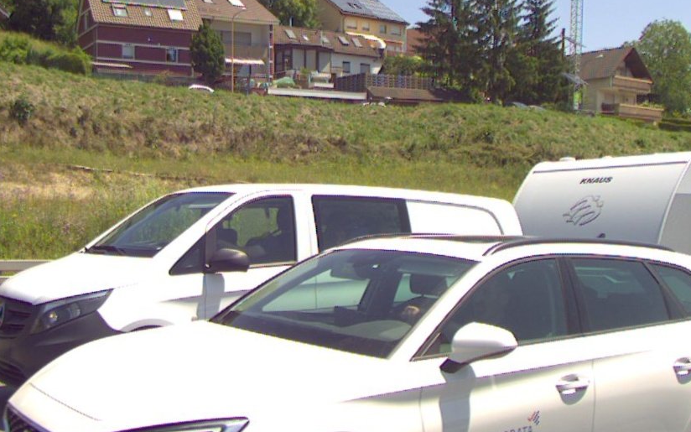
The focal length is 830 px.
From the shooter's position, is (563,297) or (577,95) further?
(577,95)

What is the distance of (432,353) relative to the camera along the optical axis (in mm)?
3754

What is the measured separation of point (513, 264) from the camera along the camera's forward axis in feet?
15.4

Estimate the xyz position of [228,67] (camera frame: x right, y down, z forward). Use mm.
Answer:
(-9232, -11130, 63850)

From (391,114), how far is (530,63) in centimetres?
2864

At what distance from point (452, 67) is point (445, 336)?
261 feet

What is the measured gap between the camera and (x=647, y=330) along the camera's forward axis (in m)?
4.40

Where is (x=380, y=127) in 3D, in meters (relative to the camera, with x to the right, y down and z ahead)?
(2.09, -5.48, 54.40)

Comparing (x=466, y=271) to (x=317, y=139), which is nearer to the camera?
(x=466, y=271)

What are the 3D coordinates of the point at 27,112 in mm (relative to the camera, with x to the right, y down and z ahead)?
(-16000, -5016, 39801)

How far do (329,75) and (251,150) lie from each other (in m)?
32.5

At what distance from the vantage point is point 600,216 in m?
11.4

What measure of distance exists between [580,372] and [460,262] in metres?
1.31

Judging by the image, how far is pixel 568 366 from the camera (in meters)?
3.93

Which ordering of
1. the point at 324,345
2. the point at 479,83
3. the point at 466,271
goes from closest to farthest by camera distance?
the point at 324,345 < the point at 466,271 < the point at 479,83

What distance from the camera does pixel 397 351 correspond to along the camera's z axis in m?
3.75

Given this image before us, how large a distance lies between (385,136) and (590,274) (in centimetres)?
4962

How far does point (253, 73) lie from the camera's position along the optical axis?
7531 cm

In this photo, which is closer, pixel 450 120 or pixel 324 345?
pixel 324 345

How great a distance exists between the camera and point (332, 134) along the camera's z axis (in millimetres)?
51395

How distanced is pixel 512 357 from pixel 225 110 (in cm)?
4716

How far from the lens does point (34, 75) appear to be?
42.9m

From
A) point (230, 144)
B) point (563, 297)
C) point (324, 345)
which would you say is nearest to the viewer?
point (324, 345)
